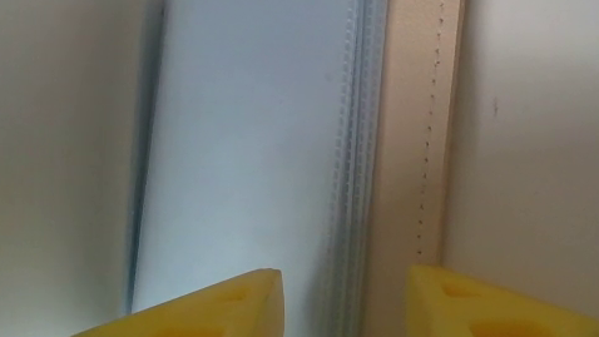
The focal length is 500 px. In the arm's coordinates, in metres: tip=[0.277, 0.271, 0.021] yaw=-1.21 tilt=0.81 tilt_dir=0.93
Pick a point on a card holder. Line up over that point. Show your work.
Card holder: pixel (263, 143)
Going straight down, the gripper lands at: (350, 291)
Error right in the picture ≈ -0.019 m
Error up in the picture ≈ 0.030 m
Picture right, in the arm's axes = (cos(yaw), sin(yaw)) = (cos(-1.21), sin(-1.21)) = (0.353, -0.936)
Picture up, in the arm's axes = (-sin(yaw), cos(yaw)) = (0.936, 0.353)
Move = error right × picture right + error up × picture up = -0.019 × (0.353, -0.936) + 0.030 × (0.936, 0.353) = (0.021, 0.028) m
Goal = tip + move = (0.277, 0.271) + (0.021, 0.028) = (0.298, 0.299) m
Length of the move = √(0.021² + 0.028²) = 0.035 m
Already lined up (within 0.02 m)? 0.035 ≥ 0.02, so no
